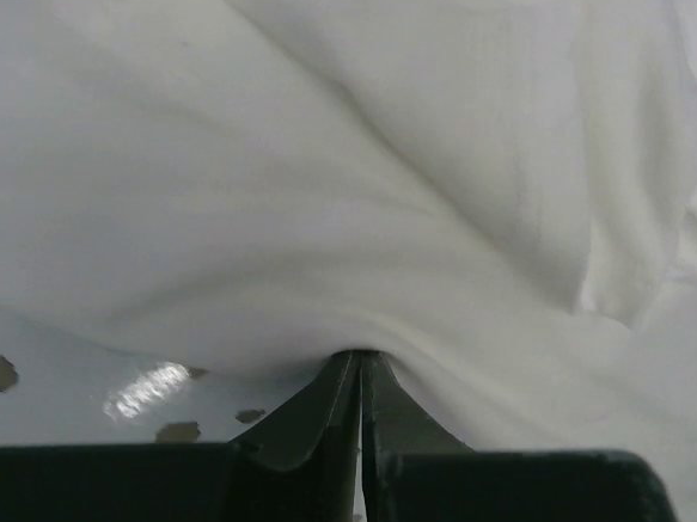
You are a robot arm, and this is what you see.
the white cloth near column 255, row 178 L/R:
left
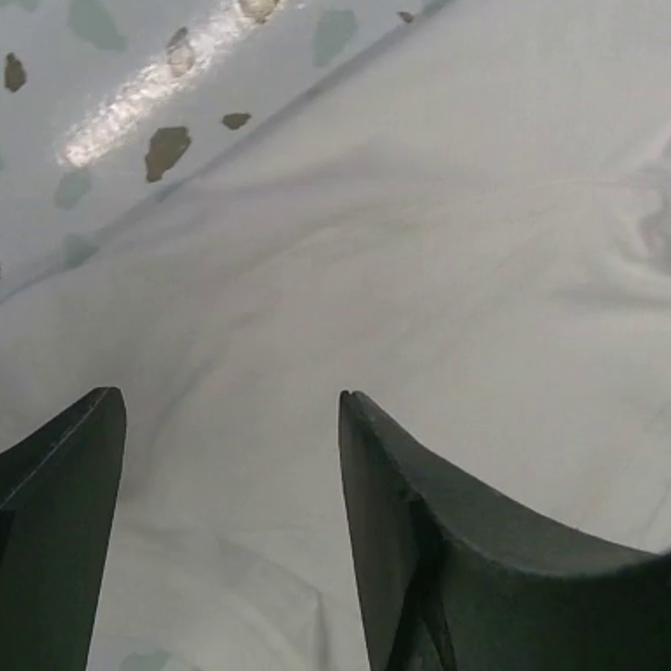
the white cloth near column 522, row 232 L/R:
right
